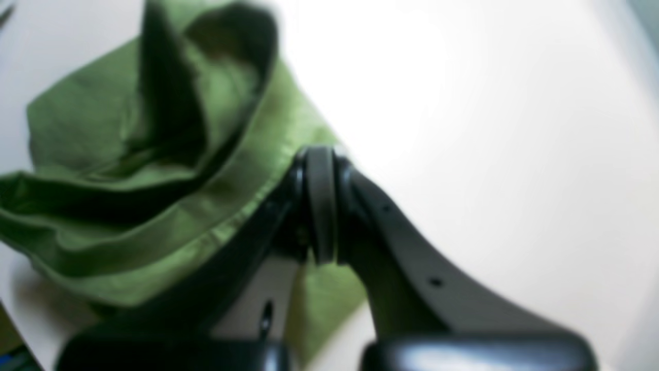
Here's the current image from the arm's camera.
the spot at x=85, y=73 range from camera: 17.8 cm
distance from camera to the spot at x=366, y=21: 24.3 cm
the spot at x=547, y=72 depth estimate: 28.6 cm
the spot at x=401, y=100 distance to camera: 23.9 cm
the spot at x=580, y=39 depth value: 30.8 cm
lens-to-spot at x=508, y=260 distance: 24.2 cm
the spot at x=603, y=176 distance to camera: 28.4 cm
